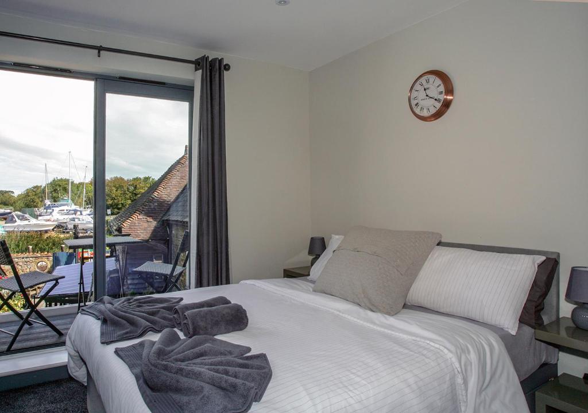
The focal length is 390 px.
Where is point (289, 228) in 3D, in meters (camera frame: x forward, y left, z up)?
(4.11, 0.04, -0.23)

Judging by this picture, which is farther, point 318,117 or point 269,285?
point 318,117

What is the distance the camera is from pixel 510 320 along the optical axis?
1943 millimetres

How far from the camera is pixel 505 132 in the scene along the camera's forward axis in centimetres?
247

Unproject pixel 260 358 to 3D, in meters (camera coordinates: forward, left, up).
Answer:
(1.49, 0.12, -0.57)

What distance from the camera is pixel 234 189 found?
3764mm

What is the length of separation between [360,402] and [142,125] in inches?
120

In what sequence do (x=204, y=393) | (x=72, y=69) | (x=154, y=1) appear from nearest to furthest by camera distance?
(x=204, y=393) → (x=154, y=1) → (x=72, y=69)

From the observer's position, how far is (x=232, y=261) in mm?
3752

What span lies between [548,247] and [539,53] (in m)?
1.12

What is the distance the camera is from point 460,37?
271 centimetres

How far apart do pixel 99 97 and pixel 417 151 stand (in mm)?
2670

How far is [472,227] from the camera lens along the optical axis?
265 cm

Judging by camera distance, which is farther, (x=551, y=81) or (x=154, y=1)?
(x=154, y=1)

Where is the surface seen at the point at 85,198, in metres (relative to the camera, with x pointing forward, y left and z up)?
(3.37, 1.78, 0.07)

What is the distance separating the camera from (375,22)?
10.0 ft

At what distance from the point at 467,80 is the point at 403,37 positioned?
74 cm

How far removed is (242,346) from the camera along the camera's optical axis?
1.62 meters

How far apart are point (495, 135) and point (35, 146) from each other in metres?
3.47

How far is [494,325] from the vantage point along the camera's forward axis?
199 cm

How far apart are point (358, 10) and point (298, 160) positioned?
1.66 m

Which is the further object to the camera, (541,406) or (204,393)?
(541,406)

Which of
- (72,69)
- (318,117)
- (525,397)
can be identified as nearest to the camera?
(525,397)
